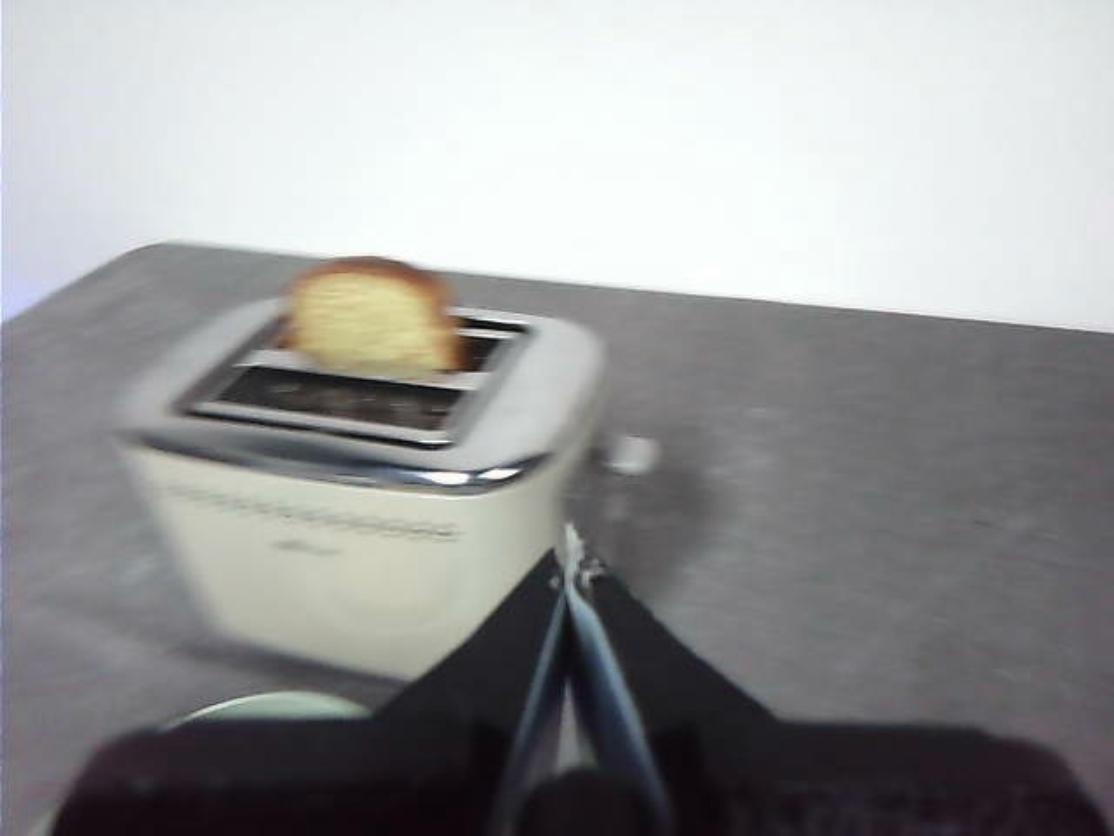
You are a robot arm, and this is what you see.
Along whichever side is longest, how long is the bread located at (366, 314)? Use centimeters.
About 8.9 cm
In this image, is the bread located at (366, 314) narrower than 10 cm?
Yes
